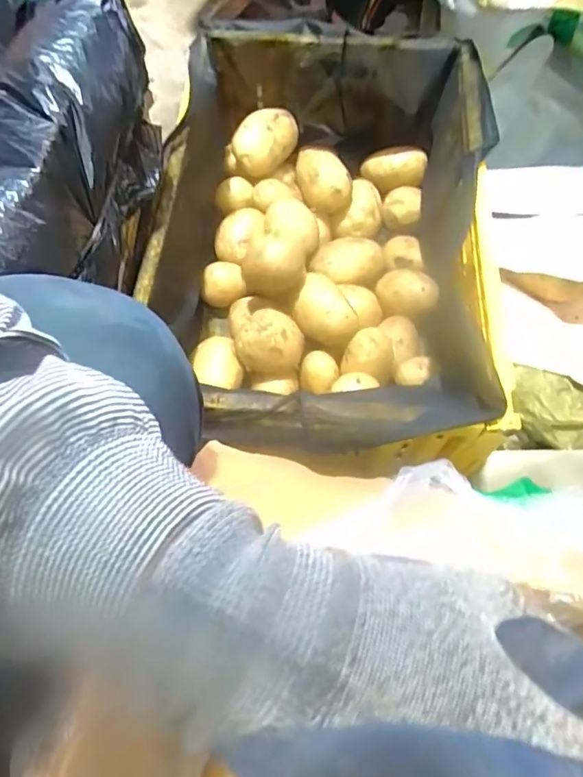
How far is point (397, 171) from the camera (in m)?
0.827
